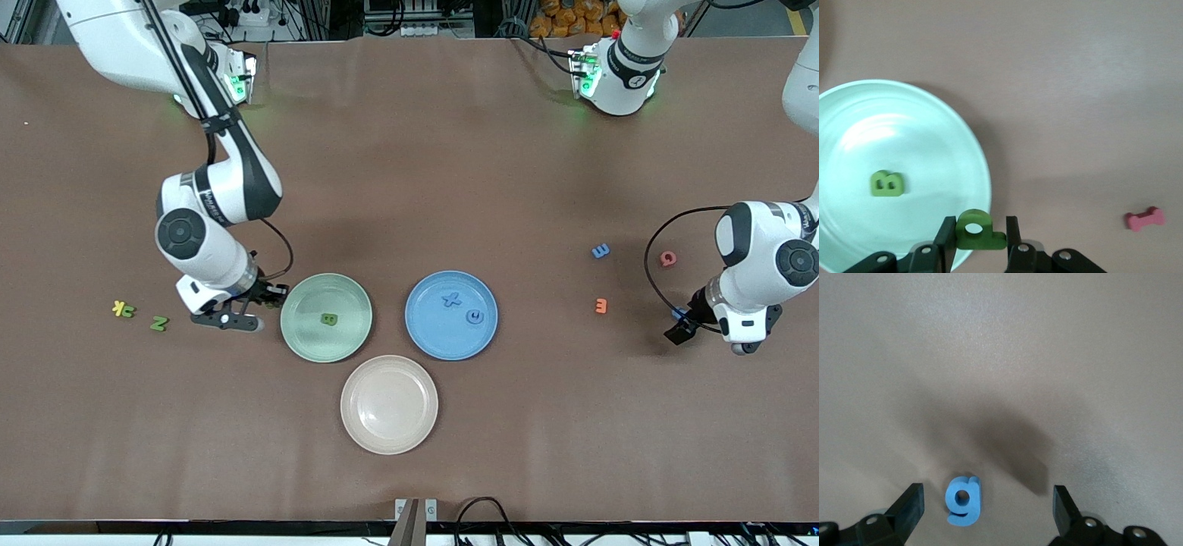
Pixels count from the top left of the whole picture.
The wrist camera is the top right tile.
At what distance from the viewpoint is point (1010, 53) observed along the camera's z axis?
223 millimetres

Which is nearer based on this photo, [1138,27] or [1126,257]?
[1138,27]

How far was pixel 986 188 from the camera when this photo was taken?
0.212 m

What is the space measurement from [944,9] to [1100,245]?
277mm

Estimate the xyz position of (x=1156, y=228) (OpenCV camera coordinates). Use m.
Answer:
(0.157, 0.094, 0.241)

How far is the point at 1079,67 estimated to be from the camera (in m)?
0.224

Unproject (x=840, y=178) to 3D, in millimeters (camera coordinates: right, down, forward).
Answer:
(-163, 43, 236)

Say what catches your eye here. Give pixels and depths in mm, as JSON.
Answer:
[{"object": "small green letter", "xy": [978, 230], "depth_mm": 154}]

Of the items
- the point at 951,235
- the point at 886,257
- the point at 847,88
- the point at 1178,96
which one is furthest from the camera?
the point at 1178,96

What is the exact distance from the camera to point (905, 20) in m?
0.222

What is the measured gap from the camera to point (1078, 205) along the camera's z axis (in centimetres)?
23.9

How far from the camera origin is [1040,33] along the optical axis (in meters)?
0.221

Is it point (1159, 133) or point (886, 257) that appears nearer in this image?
point (886, 257)

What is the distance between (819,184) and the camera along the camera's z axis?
23.4 cm

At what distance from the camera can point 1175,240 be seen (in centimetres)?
24.2

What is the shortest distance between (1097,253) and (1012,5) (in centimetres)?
25.8

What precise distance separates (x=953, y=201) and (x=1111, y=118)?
173 mm

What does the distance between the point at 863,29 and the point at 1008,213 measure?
227 mm
